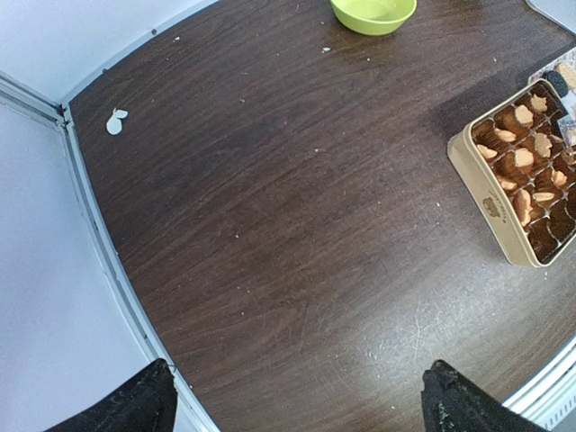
Q: Distance of the surface at (304, 28) relative to the surface at (313, 15)?
1) 13 cm
2) 3 cm
3) 5 cm
4) 8 cm
A: 2
Q: So how far away from us is the surface at (253, 191) in this picture?
1) 33 cm
2) 83 cm
3) 53 cm
A: 1
Q: Give the depth of the surface at (456, 157) relative to the camera.
1) 59 cm
2) 31 cm
A: 2
Q: What distance separates the surface at (313, 15) from the camera?
1) 23 cm
2) 35 cm
A: 2
Q: What's the depth to the surface at (304, 28)?
1) 35 cm
2) 71 cm
A: 1
